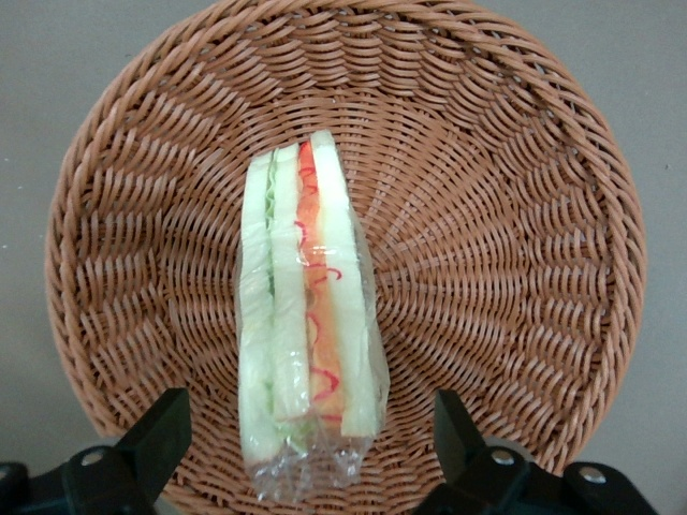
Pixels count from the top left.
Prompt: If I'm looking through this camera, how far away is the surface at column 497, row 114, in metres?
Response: 0.208 metres, roughly.

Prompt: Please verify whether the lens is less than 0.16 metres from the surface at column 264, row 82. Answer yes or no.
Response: No.

